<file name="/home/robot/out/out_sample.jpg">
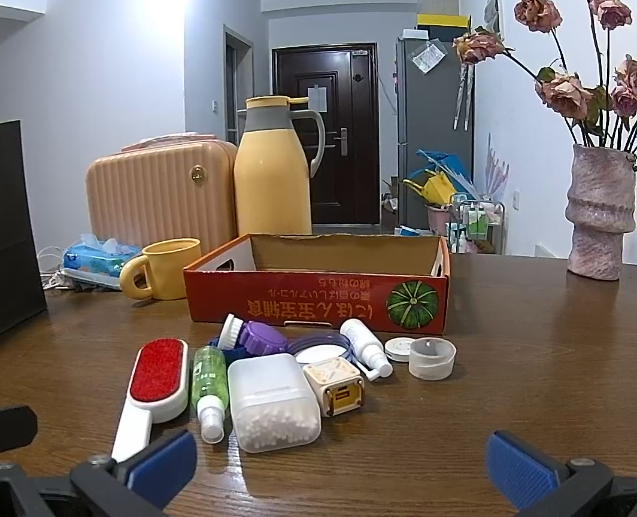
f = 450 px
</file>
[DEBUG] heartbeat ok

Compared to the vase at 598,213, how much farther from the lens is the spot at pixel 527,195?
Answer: approximately 3.8 ft
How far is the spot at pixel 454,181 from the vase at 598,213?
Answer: approximately 7.0 ft
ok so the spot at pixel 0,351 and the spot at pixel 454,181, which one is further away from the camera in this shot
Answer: the spot at pixel 454,181
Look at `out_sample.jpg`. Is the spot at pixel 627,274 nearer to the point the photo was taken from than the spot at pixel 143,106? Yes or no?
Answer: yes
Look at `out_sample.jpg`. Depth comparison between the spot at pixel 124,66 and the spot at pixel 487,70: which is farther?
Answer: the spot at pixel 124,66
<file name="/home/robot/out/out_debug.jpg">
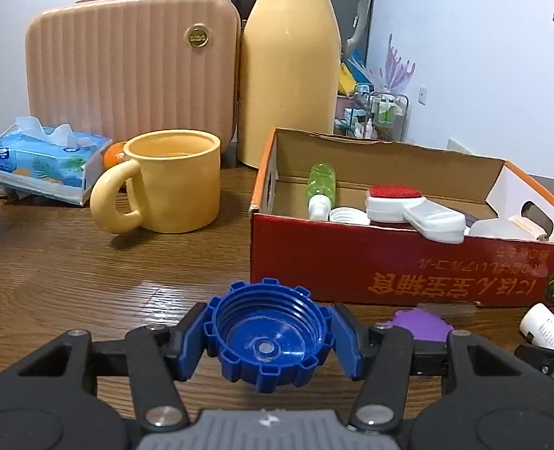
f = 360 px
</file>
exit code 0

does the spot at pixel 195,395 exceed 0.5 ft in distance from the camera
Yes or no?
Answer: yes
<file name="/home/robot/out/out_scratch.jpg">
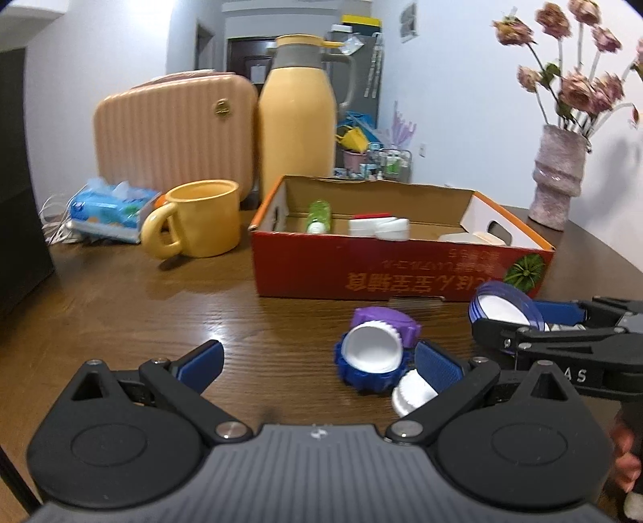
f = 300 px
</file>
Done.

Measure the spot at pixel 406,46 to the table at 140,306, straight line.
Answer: approximately 8.1 ft
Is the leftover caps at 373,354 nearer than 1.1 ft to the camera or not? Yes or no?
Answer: yes
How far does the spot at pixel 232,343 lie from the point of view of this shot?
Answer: approximately 0.8 ft
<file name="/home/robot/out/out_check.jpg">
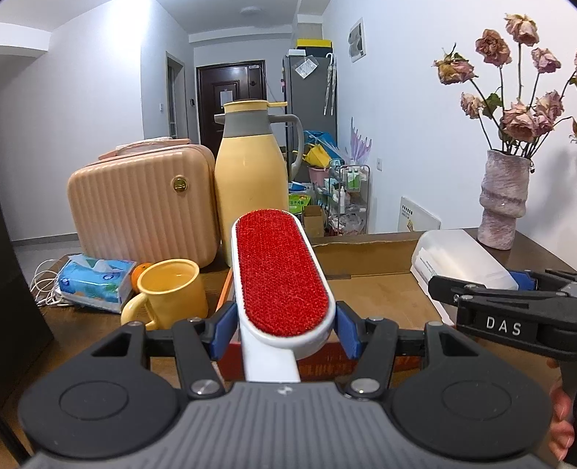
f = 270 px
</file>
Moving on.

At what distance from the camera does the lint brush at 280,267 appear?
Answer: approximately 0.5 ft
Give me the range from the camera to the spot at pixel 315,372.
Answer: approximately 0.9 ft
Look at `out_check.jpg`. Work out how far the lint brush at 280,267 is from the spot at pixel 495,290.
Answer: approximately 0.4 ft
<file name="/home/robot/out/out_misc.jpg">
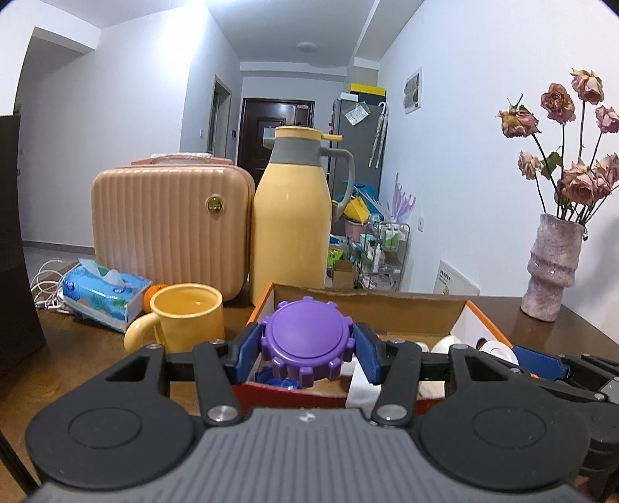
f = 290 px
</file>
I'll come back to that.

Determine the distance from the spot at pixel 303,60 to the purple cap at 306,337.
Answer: approximately 15.1 ft
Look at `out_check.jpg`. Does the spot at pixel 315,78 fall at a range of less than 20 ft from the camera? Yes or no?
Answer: yes
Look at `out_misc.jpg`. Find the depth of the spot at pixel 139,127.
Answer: approximately 7.3 ft
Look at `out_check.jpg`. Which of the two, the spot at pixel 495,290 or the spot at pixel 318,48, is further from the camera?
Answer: the spot at pixel 318,48
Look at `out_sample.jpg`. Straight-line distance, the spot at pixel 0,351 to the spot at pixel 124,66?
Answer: approximately 9.8 ft
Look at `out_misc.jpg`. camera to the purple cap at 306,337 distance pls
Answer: approximately 0.4 ft
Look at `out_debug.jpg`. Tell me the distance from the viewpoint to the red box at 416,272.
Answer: approximately 0.8 ft
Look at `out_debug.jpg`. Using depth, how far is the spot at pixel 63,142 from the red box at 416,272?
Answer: approximately 1.2 ft
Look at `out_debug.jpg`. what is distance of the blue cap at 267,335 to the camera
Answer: approximately 0.5 ft
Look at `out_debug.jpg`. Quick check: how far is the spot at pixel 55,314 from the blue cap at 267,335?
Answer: approximately 0.6 ft
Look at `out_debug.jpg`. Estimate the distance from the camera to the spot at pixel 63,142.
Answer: approximately 1.2 ft
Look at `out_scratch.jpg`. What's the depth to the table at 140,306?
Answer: approximately 0.9 ft
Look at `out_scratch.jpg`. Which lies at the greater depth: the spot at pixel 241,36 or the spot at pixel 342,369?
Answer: the spot at pixel 241,36
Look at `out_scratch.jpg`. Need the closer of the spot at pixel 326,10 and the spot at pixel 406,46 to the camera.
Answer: the spot at pixel 406,46
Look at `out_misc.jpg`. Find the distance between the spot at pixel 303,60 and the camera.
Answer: approximately 11.9 ft
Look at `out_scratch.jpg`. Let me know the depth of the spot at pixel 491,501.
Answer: approximately 0.1 ft
